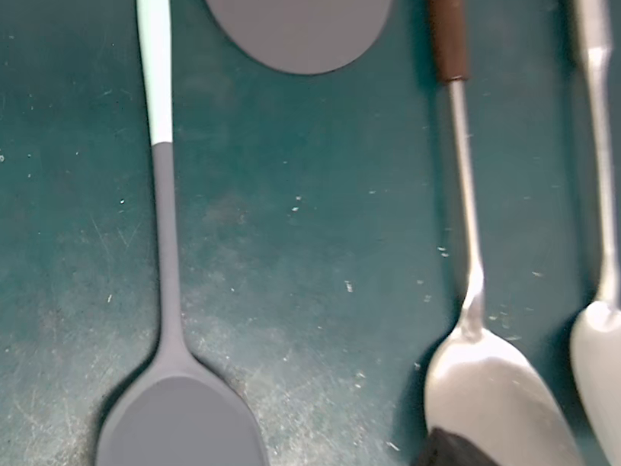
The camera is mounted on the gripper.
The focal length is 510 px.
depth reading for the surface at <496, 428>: 15in.
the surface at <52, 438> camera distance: 10in.
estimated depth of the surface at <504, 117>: 16in.
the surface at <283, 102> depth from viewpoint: 13in.
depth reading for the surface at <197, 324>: 12in.
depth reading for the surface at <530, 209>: 16in.
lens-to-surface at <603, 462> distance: 17in.
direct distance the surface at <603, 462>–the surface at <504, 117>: 9in.
